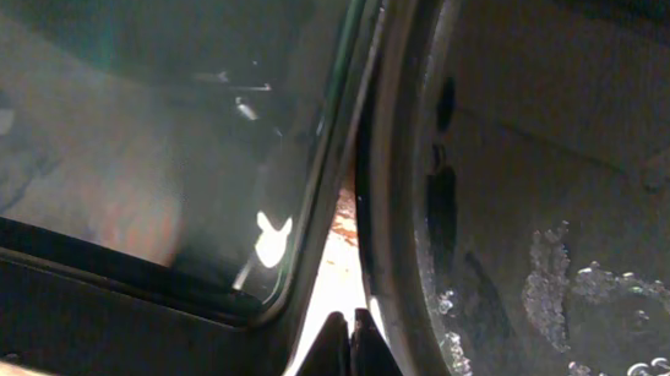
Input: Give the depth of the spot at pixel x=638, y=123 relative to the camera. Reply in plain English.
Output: Somewhere near 10.7 centimeters.
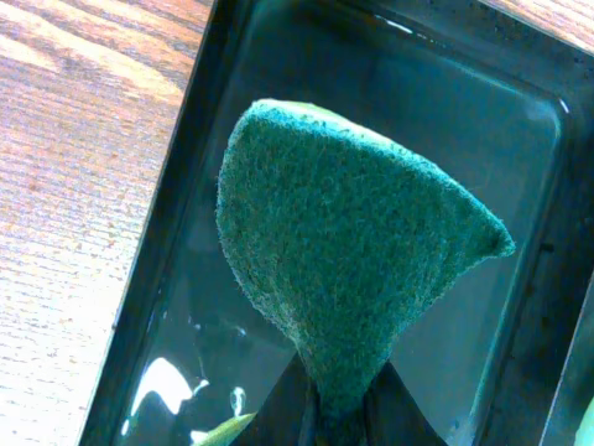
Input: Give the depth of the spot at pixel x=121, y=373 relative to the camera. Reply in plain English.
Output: Somewhere near 17.9 centimeters.
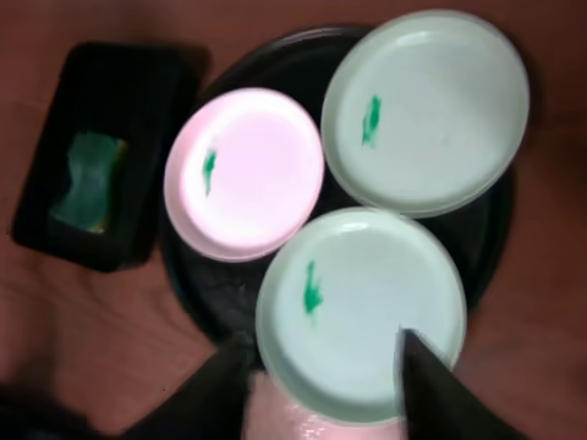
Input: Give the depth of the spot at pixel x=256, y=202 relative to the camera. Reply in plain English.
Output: Somewhere near 42.5 centimeters.
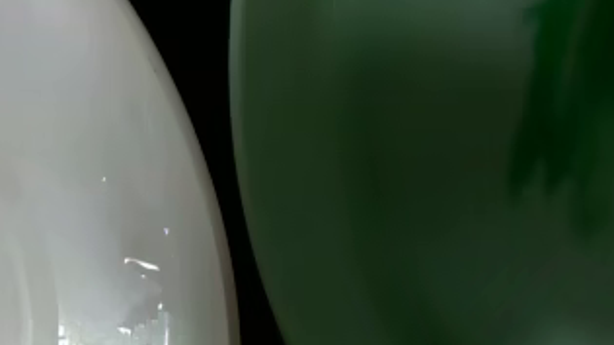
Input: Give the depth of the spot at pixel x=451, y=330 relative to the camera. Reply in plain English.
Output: Somewhere near 9.7 centimeters.
